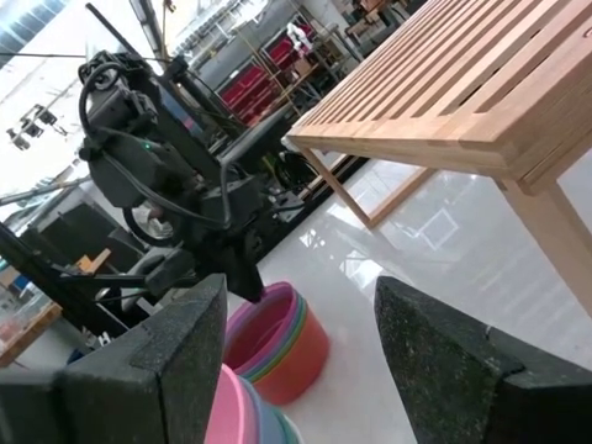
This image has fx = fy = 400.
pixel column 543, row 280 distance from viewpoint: 0.299 m.
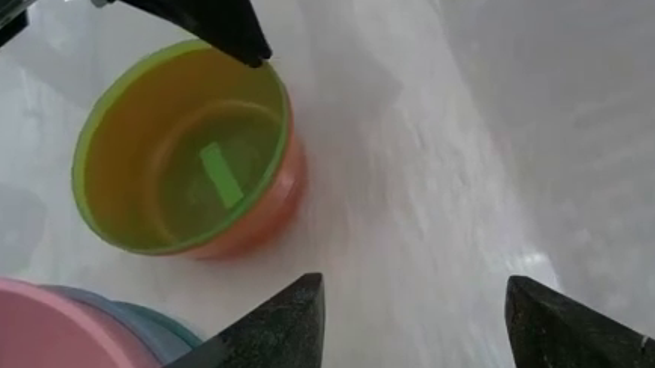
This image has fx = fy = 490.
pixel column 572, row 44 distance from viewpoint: 0.263 m.
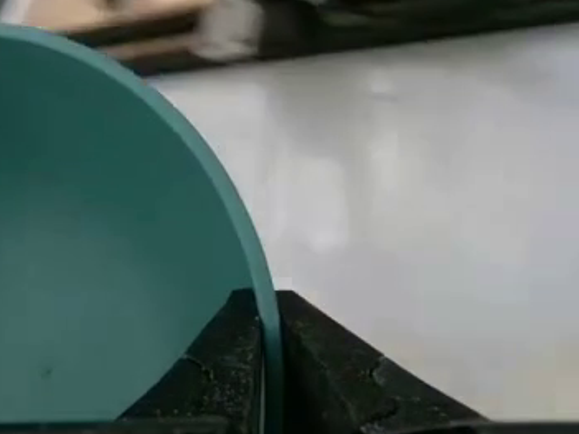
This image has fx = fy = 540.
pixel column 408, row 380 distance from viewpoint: 0.070 m.
